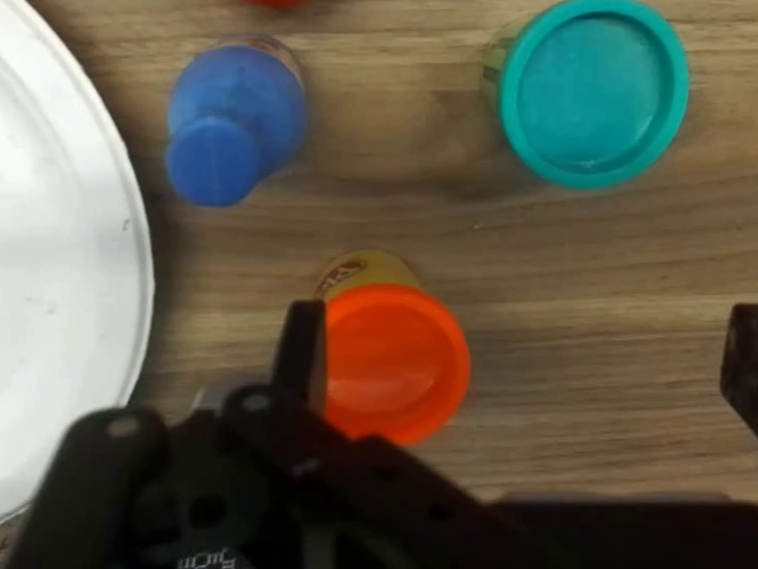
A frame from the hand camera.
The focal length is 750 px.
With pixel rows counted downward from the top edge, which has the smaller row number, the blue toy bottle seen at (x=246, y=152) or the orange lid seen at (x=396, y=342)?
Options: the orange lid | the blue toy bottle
the blue toy bottle
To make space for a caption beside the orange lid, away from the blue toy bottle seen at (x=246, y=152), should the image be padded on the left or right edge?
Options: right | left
right
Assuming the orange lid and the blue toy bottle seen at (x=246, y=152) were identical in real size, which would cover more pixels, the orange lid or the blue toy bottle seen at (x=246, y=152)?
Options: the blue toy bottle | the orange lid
the blue toy bottle
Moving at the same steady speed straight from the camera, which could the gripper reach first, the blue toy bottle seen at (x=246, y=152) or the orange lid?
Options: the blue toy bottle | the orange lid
the blue toy bottle
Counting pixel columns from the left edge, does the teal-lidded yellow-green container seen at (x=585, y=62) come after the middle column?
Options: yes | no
yes
